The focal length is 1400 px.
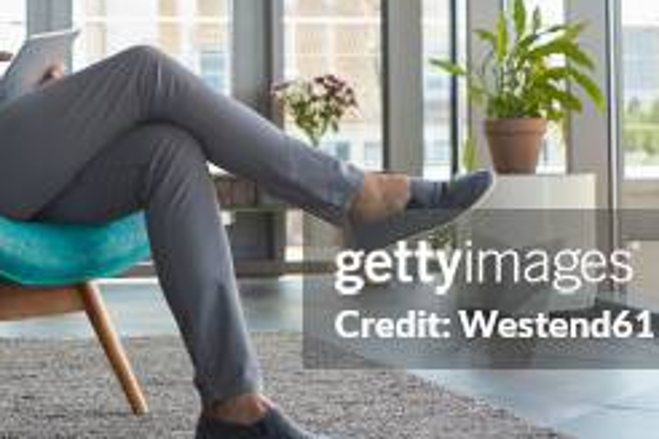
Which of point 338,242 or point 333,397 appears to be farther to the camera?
point 338,242

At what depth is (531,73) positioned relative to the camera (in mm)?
4006

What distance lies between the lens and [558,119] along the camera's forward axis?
3.98 meters

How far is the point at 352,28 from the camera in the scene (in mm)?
5558

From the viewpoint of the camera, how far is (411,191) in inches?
88.6

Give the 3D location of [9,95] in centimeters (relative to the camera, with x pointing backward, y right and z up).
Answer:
(-237, -55, 21)

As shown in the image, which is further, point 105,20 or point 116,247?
point 105,20

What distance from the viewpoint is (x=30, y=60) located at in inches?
93.4

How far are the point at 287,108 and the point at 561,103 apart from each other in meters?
1.61

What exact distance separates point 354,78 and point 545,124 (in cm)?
171

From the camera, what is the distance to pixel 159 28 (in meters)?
5.42

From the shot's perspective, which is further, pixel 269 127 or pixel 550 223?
pixel 550 223

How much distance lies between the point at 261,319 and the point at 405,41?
172 centimetres

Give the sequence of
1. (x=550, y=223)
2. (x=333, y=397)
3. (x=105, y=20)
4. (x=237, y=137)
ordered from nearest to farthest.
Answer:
1. (x=237, y=137)
2. (x=333, y=397)
3. (x=550, y=223)
4. (x=105, y=20)

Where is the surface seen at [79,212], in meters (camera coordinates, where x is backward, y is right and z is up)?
(-2.35, -0.42, 0.01)

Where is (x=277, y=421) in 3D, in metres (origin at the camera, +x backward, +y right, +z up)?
(-2.14, -0.08, -0.30)

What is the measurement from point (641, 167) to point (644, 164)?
18 mm

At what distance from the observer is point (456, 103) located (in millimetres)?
5518

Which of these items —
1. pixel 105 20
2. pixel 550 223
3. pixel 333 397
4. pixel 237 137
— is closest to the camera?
pixel 237 137

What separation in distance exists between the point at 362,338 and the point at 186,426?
55.0 inches

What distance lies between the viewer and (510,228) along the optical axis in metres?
3.95

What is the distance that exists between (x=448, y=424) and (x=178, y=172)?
68 centimetres

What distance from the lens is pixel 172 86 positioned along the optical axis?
7.23 ft
